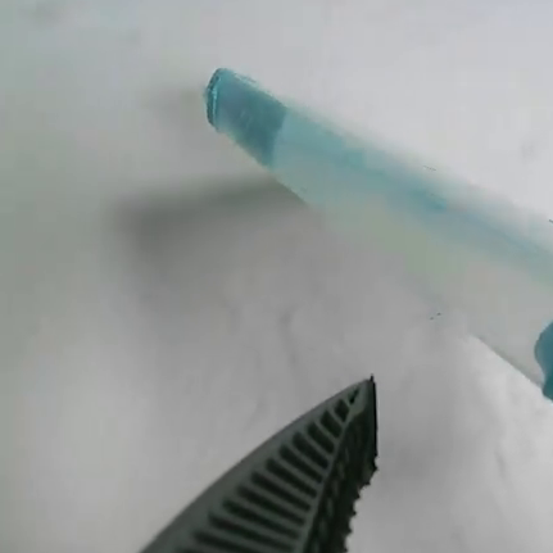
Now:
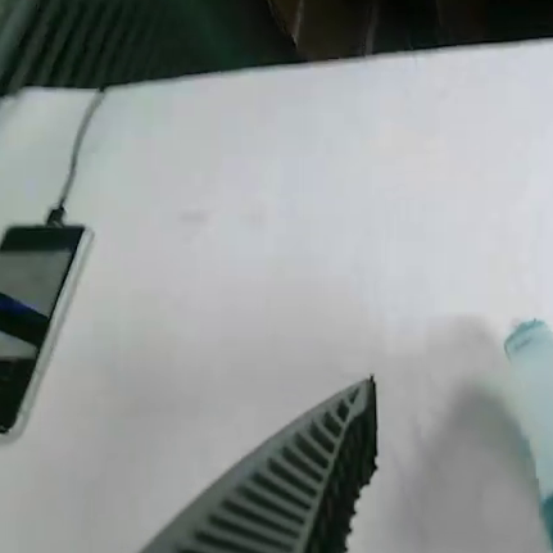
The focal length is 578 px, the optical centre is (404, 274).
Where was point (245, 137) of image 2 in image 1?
out of view
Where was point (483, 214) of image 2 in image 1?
[397, 99]
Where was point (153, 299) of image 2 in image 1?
out of view
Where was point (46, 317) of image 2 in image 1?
out of view
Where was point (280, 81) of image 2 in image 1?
out of view
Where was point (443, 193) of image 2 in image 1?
[355, 62]
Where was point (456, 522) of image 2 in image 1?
hidden
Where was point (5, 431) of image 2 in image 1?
out of view
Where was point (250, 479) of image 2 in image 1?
on the gripper
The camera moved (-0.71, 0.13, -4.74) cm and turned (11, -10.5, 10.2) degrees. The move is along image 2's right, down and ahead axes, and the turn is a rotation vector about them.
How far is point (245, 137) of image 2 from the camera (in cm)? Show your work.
Same point in image 1: out of view, so can't triangulate
Depth by eye ≈ 47.1 cm
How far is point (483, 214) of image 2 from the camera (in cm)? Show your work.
Same point in image 1: (397, 99)
Lens distortion: small
Corrected for the turn = (397, 99) rotated by (-11, 10.5, -10.2) degrees = (481, 208)
Disparity in y = 208 − 214 = -6 px, too small to triangulate
Depth by eye ≈ 40.1 cm
